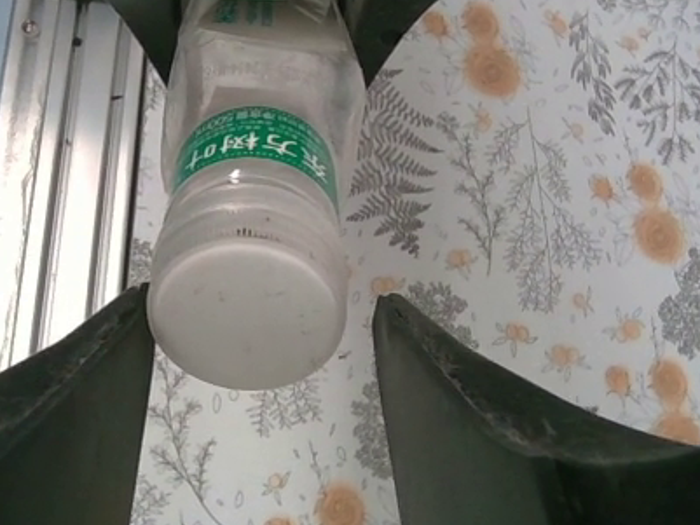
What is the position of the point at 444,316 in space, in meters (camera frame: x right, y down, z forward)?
(0.061, 0.035, 0.468)

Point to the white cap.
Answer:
[234,300]

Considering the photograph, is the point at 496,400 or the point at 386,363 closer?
the point at 496,400

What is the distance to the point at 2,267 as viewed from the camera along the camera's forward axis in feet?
1.292

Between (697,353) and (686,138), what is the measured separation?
16.8 centimetres

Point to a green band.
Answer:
(252,161)

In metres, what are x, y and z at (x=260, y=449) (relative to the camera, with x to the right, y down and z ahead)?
(-0.054, 0.111, 0.415)

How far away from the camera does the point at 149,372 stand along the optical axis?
149mm

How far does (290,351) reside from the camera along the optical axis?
0.142 metres

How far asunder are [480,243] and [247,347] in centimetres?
36.7

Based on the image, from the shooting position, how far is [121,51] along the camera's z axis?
1.471ft

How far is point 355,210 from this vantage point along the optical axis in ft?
1.537

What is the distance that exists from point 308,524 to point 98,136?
274mm

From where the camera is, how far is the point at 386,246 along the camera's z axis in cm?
46.9

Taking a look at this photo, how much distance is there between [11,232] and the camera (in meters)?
0.400

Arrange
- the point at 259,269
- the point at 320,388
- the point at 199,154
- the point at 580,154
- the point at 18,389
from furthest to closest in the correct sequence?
the point at 580,154 → the point at 320,388 → the point at 199,154 → the point at 259,269 → the point at 18,389

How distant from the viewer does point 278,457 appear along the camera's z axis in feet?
1.366

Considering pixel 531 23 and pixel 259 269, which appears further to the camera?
pixel 531 23
